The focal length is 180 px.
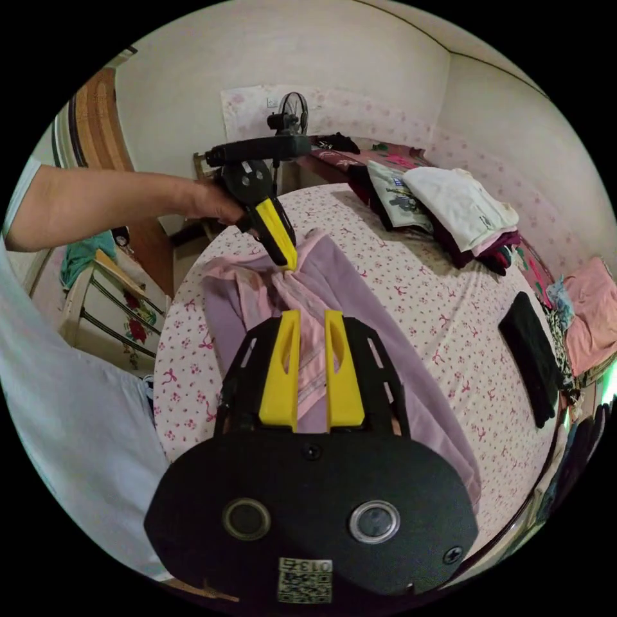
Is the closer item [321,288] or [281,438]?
[281,438]

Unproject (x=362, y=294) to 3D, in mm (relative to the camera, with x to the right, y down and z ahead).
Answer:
(93, -33, 307)

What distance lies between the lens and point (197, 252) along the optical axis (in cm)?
149.9

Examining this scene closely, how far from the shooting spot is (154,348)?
0.606 meters

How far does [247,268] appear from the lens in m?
0.328

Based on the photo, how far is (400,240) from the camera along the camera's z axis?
433mm

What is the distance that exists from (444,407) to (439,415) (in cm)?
1.6

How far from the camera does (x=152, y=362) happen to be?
554mm

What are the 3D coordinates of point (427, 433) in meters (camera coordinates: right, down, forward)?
(0.166, 0.170, 0.187)

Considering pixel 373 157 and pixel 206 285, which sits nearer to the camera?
pixel 206 285

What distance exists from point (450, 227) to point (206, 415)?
60.8 cm

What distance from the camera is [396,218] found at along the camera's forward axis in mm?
390

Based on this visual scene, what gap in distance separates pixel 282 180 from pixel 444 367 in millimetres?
1939

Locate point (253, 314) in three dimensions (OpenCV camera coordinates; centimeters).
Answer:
(-8.7, 0.3, 27.1)

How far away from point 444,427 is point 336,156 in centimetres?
162.4

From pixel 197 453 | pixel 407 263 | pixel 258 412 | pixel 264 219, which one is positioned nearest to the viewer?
pixel 197 453

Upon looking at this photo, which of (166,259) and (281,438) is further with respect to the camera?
(166,259)

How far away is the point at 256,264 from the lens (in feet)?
1.133

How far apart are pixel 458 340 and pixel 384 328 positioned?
0.188 metres

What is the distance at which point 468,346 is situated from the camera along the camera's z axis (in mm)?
285

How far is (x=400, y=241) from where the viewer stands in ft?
1.412

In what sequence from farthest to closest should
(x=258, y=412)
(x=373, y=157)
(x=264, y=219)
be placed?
(x=373, y=157) → (x=264, y=219) → (x=258, y=412)

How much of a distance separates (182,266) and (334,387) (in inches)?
73.79
